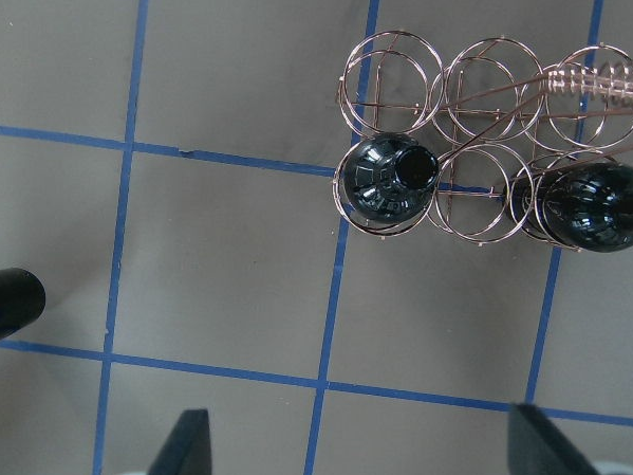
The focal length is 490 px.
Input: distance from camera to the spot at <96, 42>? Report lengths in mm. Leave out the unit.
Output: 521
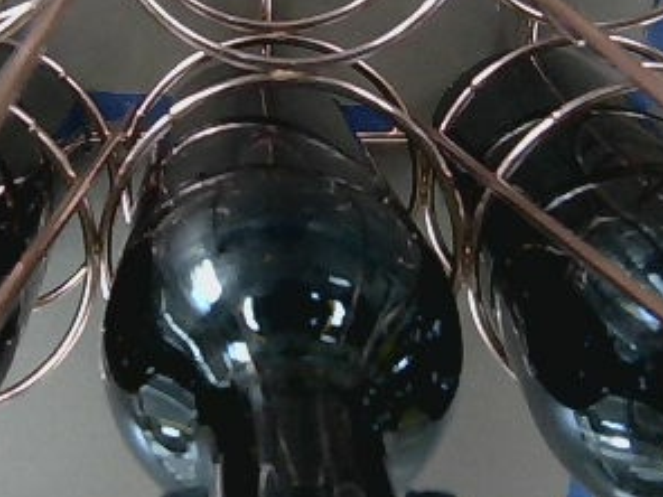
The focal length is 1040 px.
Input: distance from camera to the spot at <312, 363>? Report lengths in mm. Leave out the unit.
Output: 177
